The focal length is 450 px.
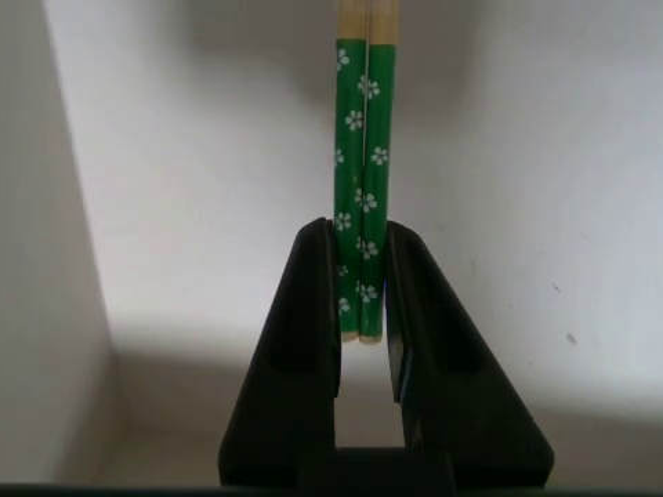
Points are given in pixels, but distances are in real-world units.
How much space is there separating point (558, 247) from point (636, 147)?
0.04 meters

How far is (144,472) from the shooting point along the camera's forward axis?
0.749ft

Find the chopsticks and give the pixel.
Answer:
[362, 124]

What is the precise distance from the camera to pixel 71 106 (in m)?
0.16

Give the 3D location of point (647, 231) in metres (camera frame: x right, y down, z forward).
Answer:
(0.119, -0.007, 0.172)

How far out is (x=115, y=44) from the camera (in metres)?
0.15

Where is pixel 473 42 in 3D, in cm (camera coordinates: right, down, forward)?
(4.6, -6.7, 14.6)

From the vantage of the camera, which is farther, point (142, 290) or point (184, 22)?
point (142, 290)

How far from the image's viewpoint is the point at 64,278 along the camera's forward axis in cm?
17.6

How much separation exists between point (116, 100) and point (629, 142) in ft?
0.59

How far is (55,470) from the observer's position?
187 millimetres

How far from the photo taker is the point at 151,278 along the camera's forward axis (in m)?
0.20

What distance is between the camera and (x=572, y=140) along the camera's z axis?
0.16m

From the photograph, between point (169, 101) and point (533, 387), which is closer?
point (169, 101)

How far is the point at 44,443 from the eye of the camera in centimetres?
17.7

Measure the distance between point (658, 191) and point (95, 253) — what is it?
22.4cm

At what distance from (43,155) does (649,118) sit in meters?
0.21
